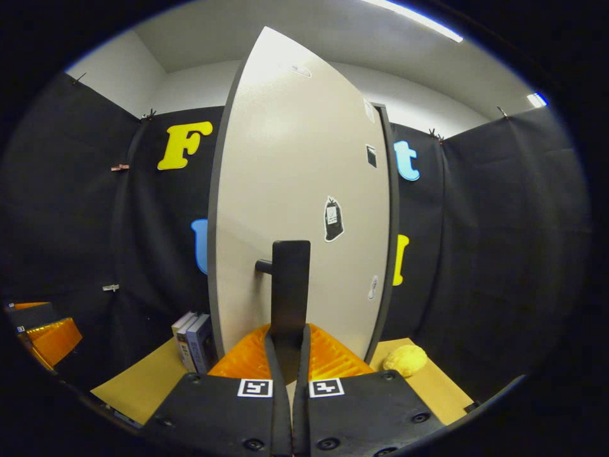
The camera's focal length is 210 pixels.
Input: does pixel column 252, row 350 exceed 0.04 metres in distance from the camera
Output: Yes
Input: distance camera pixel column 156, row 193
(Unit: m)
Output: 0.799 metres
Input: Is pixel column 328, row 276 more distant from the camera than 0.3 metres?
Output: No
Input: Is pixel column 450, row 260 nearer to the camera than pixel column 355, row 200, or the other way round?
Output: Pixel column 355, row 200
